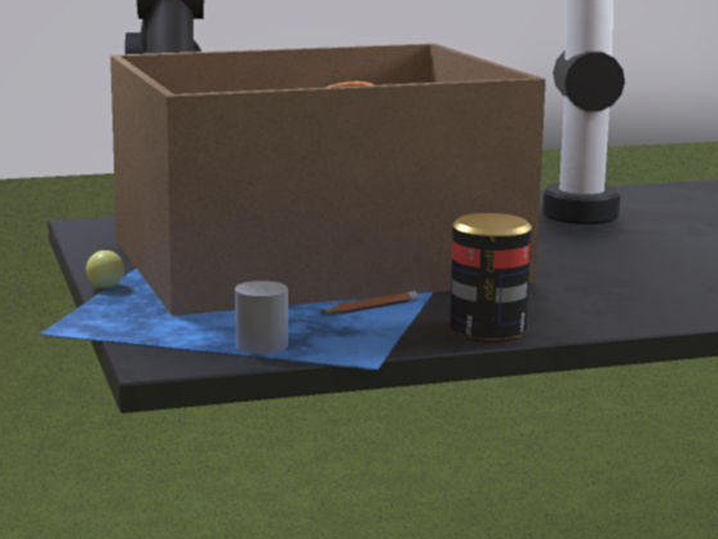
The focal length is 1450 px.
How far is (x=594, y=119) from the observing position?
180.8cm

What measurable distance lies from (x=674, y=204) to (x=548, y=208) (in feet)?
0.652

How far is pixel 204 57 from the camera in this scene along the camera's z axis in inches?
66.11

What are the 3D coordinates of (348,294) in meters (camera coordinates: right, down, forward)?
(-0.011, 0.025, 1.500)

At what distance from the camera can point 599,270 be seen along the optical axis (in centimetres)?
162.5

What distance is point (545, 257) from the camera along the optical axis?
1.674 metres

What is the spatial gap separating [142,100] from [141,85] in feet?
0.049

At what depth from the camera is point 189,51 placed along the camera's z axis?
1.748 m

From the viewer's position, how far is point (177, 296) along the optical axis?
1437 millimetres

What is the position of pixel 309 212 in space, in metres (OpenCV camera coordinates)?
(-0.050, -0.057, 1.461)

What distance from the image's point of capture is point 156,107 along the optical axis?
142.7cm

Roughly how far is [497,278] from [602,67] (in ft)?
1.690

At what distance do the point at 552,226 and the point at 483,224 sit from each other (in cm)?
45.7

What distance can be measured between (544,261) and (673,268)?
0.143 m

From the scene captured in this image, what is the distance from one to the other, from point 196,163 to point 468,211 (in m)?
0.297

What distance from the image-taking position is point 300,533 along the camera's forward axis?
111.81 inches

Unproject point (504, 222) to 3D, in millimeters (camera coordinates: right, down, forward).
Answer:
(137, -44, 1379)

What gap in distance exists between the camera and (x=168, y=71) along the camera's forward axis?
1.669m
